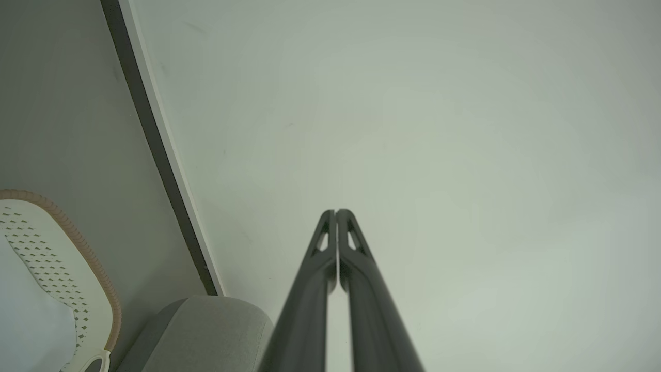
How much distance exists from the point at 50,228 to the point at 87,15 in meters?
0.445

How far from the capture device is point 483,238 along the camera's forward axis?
777 millimetres

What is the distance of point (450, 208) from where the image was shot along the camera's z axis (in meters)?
0.729

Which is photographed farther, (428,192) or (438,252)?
(438,252)

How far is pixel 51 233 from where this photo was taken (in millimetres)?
319

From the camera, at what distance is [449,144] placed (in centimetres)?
63.0

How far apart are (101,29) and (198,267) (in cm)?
72.0

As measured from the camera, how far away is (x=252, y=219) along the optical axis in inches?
30.66

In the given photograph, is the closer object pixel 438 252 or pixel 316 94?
pixel 316 94

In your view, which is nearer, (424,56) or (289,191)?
(424,56)

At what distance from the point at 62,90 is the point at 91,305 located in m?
0.385

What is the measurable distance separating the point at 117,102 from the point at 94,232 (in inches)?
11.56

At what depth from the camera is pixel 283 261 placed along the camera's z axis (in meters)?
0.868

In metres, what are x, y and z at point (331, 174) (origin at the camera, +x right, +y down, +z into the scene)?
(0.002, -0.064, 0.688)

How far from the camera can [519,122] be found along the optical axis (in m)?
0.590

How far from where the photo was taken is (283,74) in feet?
1.839

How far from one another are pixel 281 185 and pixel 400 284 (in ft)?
1.833

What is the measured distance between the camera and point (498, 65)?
0.531 metres

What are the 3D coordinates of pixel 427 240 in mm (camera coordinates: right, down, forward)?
(307, 135, 795)

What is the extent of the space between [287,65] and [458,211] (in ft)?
1.971

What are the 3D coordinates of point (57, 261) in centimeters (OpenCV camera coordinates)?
(-39.7, 9.2, 34.6)

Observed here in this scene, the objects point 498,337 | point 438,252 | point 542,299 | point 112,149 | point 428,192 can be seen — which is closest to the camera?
point 112,149

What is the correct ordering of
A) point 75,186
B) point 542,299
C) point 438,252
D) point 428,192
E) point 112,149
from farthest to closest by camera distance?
point 542,299, point 438,252, point 428,192, point 112,149, point 75,186
